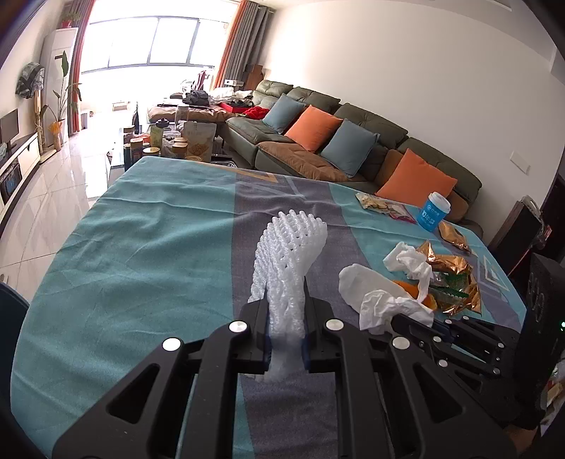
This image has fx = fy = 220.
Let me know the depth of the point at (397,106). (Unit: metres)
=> about 1.495 metres
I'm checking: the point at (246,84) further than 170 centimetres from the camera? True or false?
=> true
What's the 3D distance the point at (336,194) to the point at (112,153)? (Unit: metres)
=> about 2.043 metres
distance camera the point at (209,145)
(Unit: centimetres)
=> about 98.0 centimetres
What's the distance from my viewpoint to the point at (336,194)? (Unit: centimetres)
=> about 38.2 centimetres
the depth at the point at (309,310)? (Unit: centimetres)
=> about 9.0 centimetres
